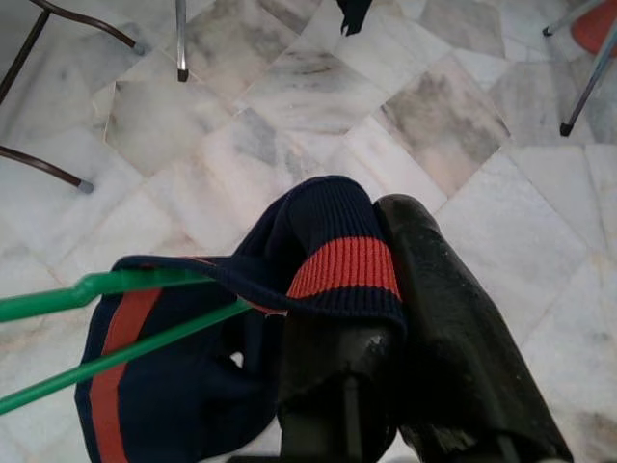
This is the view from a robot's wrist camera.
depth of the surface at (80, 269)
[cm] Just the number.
80.2
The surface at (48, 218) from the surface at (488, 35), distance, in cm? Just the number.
129.2
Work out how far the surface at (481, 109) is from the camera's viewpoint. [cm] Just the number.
104.1
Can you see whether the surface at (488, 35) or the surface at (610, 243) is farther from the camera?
surface at (488, 35)
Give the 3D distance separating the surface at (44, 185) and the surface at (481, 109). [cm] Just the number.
110.2
